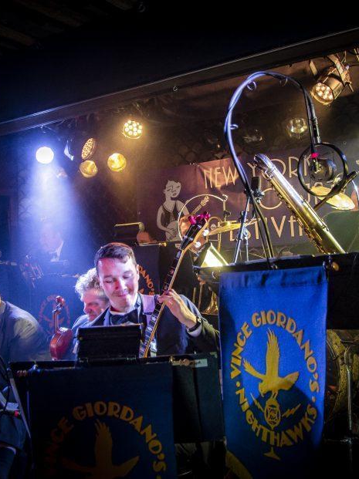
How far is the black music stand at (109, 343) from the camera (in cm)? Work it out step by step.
Endpoints: (76, 344), (142, 341)
Actual size ~ 35.8 cm
Size in the image = sqrt((142 - 76)**2 + (344 - 341)**2) = 66 px
Focal length ~ 470 px
Depth = focal length * actual size / size in the image = 470 * 35.8 / 66 = 254.9 cm
